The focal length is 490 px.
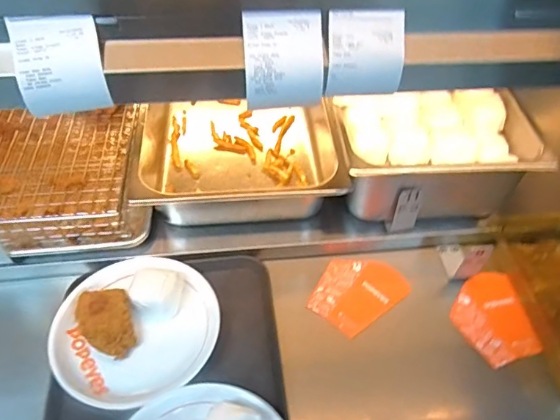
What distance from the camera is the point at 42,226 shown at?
2.423ft

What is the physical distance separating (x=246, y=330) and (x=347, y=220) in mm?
260

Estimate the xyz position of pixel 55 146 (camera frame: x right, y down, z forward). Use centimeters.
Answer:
(-40.2, -11.5, 88.5)

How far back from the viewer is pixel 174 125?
92.3cm

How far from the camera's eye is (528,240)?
2.680 ft

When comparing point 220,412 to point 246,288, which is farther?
point 246,288

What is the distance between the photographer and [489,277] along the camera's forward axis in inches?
30.19

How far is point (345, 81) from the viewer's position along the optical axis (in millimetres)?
498

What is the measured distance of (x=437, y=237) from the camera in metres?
0.823

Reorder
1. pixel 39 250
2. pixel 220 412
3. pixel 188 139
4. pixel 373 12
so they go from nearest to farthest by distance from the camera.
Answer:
pixel 373 12 → pixel 220 412 → pixel 39 250 → pixel 188 139

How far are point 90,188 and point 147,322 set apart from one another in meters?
0.262

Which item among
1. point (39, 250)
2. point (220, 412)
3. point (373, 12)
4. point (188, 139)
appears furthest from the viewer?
point (188, 139)

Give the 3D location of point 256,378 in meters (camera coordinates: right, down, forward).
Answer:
(-0.031, 0.223, 0.649)

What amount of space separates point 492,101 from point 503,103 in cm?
1.7

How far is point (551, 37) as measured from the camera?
1.683 feet

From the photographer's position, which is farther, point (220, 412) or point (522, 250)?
point (522, 250)

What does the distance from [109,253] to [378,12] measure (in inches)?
21.12

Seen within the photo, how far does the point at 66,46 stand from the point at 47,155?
1.507 feet

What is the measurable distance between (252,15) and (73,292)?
0.473 meters

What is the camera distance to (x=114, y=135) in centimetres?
91.3

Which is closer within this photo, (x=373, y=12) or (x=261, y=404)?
(x=373, y=12)

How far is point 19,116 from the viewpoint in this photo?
3.061ft

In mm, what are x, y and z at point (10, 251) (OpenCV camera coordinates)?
(-390, 60, 722)
